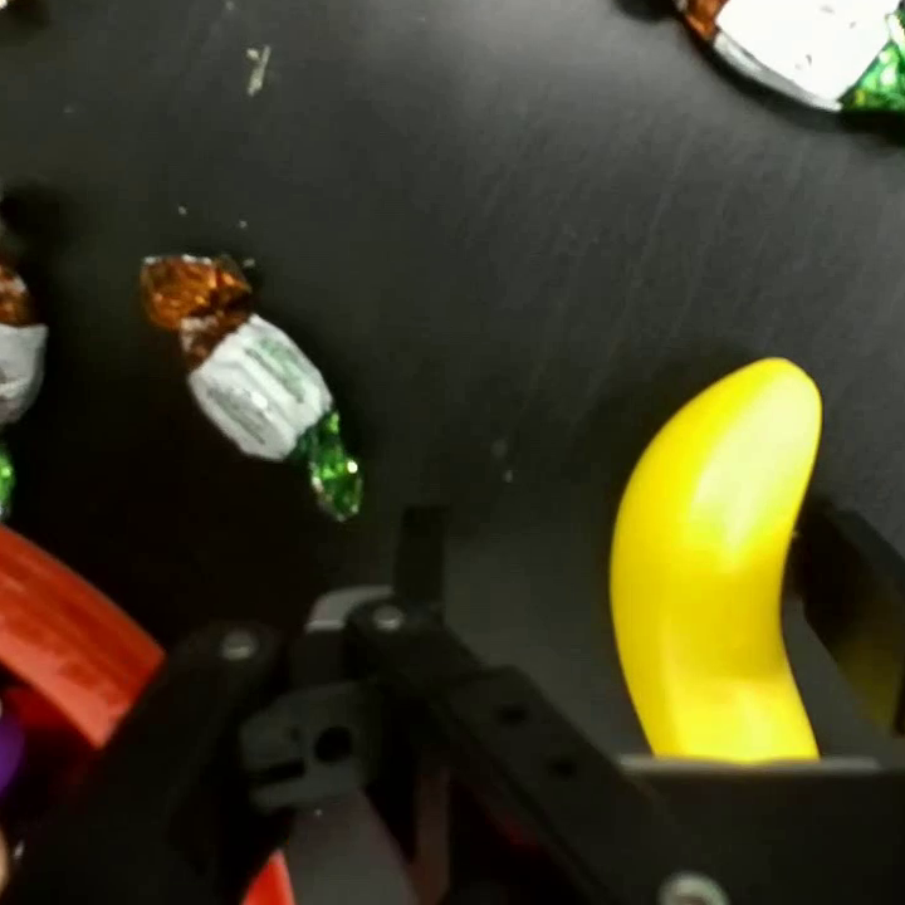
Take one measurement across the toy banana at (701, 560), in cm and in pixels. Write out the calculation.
Actual span ~ 2.9 cm
Endpoints: (611, 559), (784, 561)
Apparent span = sqrt((784 - 611)**2 + (561 - 559)**2) = 173 px
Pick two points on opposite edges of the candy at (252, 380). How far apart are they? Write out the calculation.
Actual span ~ 5.8 cm
Endpoints: (157, 257), (355, 512)
Apparent span = sqrt((355 - 157)**2 + (512 - 257)**2) = 323 px
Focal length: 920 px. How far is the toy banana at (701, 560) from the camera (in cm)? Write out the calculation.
Distance from the camera = focal length * actual span / apparent span = 920 * 2.9 / 173 = 15.4 cm
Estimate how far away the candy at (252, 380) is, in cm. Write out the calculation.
Distance from the camera = focal length * actual span / apparent span = 920 * 5.8 / 323 = 16.5 cm
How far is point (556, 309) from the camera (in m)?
0.16
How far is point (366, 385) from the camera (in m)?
0.17
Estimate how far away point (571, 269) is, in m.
0.16
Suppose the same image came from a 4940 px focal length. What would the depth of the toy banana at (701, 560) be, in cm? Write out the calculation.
Distance from the camera = focal length * actual span / apparent span = 4940 * 2.9 / 173 = 82.8 cm
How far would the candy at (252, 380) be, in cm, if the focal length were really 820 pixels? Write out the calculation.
Distance from the camera = focal length * actual span / apparent span = 820 * 5.8 / 323 = 14.7 cm
